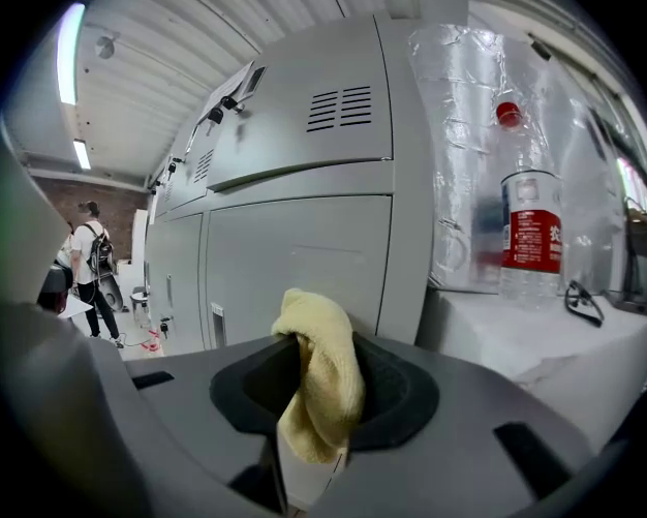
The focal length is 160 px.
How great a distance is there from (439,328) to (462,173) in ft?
0.592

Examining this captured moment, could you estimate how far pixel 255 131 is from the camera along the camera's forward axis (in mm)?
166

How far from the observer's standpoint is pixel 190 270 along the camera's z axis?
25.4 cm

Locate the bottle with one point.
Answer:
(529, 236)

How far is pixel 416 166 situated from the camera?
3.97 inches

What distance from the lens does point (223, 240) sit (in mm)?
199

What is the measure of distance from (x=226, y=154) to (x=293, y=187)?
149mm

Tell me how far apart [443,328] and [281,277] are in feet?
0.528

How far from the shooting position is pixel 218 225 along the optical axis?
20.5 cm

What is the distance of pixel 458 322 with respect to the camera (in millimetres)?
97

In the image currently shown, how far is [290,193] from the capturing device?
14.8cm

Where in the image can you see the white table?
[531, 339]

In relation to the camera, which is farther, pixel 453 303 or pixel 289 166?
pixel 289 166

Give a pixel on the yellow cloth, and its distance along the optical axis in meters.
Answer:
(320, 392), 0.081 meters

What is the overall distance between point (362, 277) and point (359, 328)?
43 mm

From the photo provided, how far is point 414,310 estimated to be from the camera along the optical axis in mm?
104

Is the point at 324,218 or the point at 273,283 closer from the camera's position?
the point at 324,218

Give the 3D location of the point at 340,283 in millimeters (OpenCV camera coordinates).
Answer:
(14, 21, 129)

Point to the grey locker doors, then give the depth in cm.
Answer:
[293,261], 14.8 cm

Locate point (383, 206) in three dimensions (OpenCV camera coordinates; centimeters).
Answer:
(4.7, -4.1, 11.3)

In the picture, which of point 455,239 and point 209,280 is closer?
point 455,239
